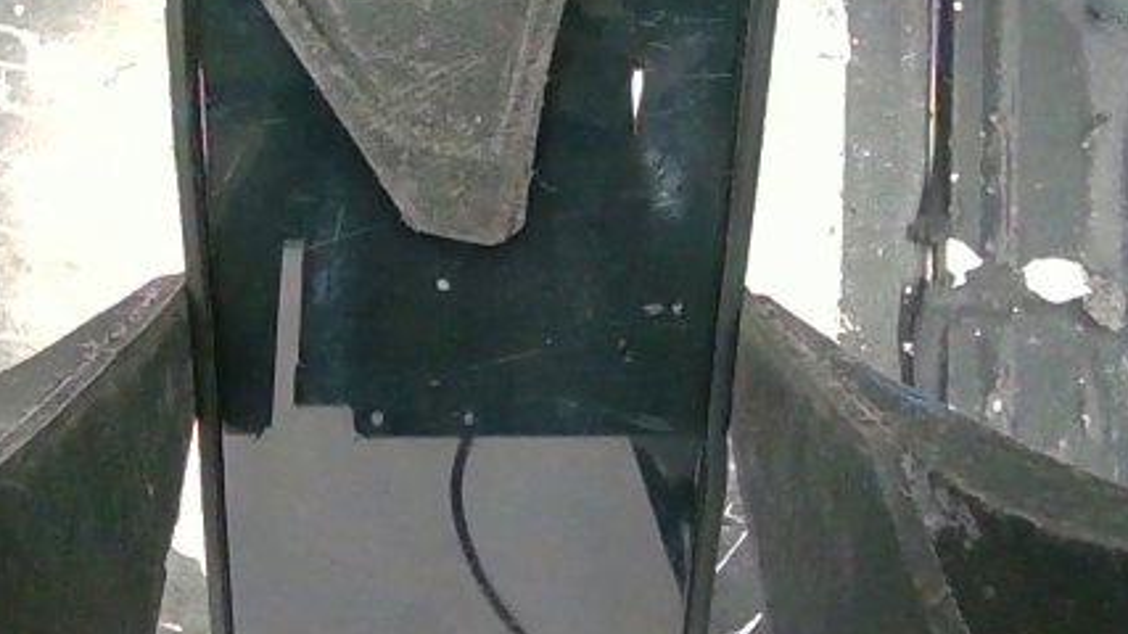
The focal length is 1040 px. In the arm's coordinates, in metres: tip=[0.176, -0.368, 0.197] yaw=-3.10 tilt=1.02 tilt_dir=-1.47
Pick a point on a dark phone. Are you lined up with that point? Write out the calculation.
Dark phone: pixel (460, 439)
Spot straight below the gripper: (466, 311)
Offset right in the image ≈ -0.001 m
Offset up in the image ≈ -0.018 m
Image right, in the arm's axes = (cos(yaw), sin(yaw)) = (cos(-3.10), sin(-3.10)) = (-0.999, -0.042)
Image up, in the arm's axes = (-sin(yaw), cos(yaw)) = (0.042, -0.999)
Move = offset right × image right + offset up × image up = -0.001 × (-0.999, -0.042) + (-0.018) × (0.042, -0.999) = (0.000, 0.018) m
Target = tip + move = (0.176, -0.368) + (0.000, 0.018) = (0.176, -0.350) m
Length of the move = √(0.000² + 0.018²) = 0.018 m
Lined up (within 0.02 m)? 0.018 < 0.02, so yes
